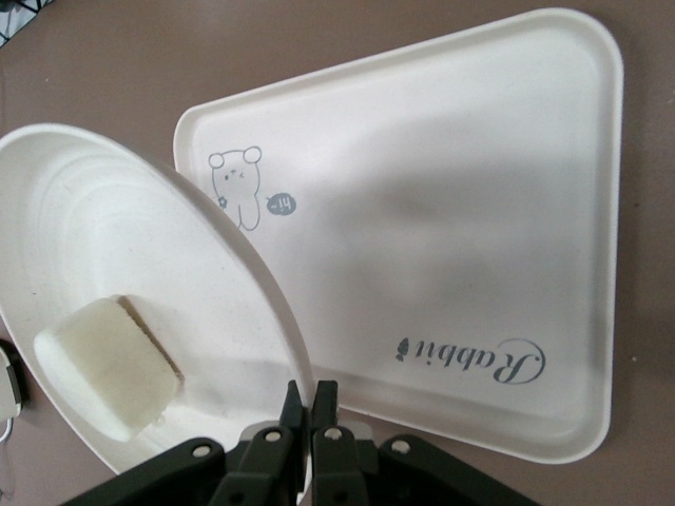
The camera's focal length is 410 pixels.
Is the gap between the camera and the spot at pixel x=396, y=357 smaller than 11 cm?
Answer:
no
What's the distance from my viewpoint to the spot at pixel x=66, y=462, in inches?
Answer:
27.3 in
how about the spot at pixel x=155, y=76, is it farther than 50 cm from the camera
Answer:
no
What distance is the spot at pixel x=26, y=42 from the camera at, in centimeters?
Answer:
48.1 cm
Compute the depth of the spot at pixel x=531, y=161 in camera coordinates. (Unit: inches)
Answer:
7.8 in
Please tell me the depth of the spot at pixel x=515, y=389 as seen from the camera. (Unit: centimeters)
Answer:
22.4 cm
